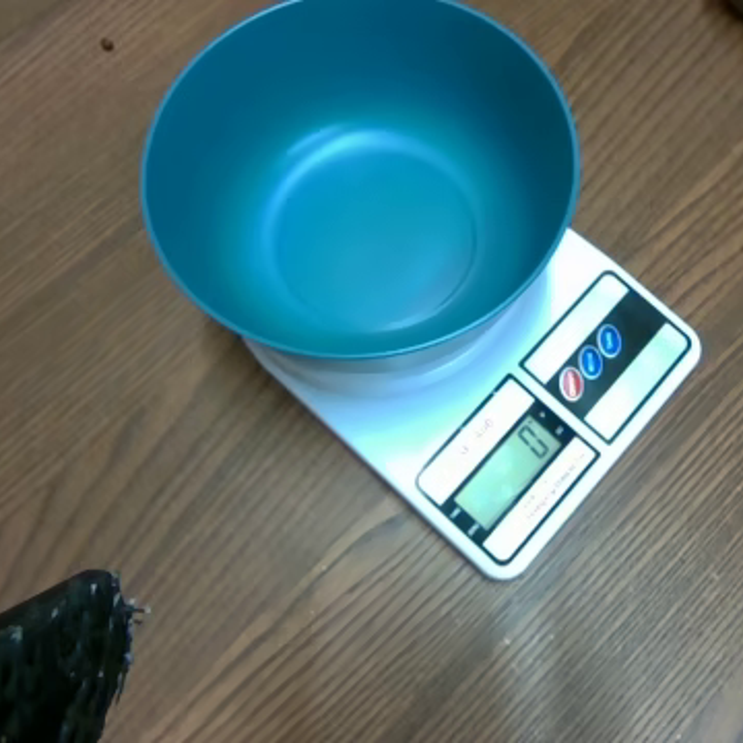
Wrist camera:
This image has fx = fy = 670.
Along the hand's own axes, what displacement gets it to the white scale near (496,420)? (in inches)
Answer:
right: 0.7 in, down: 3.2 in and forward: 7.6 in
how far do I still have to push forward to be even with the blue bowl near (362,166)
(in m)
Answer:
0.265 m
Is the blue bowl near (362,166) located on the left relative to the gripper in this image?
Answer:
yep
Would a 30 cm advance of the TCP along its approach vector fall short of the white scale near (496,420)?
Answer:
nope
